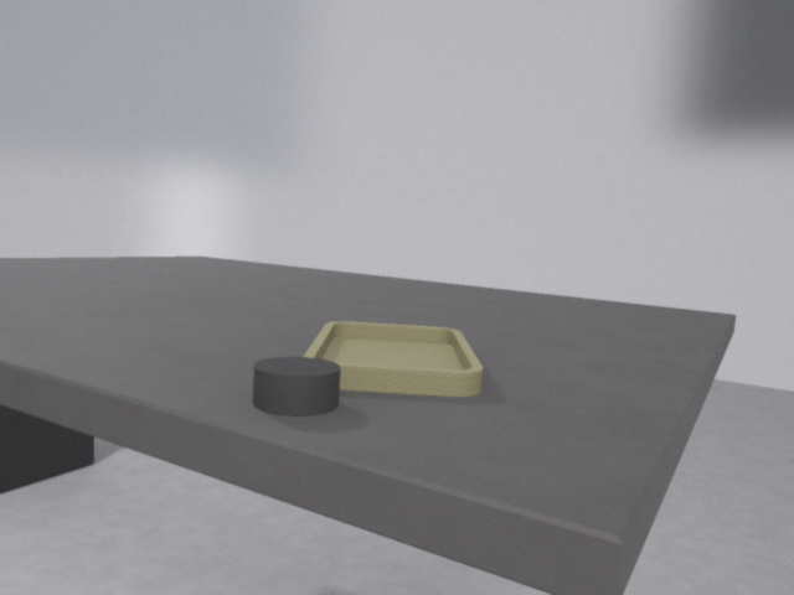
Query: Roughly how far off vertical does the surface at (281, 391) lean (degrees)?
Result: Around 0 degrees.
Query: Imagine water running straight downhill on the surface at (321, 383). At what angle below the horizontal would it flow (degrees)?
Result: Around 90 degrees.
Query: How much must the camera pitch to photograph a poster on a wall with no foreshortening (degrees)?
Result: Around 6 degrees.
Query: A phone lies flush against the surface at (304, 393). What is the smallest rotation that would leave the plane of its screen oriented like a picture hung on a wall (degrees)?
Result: Around 0 degrees.
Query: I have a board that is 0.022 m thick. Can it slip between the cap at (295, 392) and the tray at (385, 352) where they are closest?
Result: No.
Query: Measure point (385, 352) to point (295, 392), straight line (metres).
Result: Around 0.178 m.
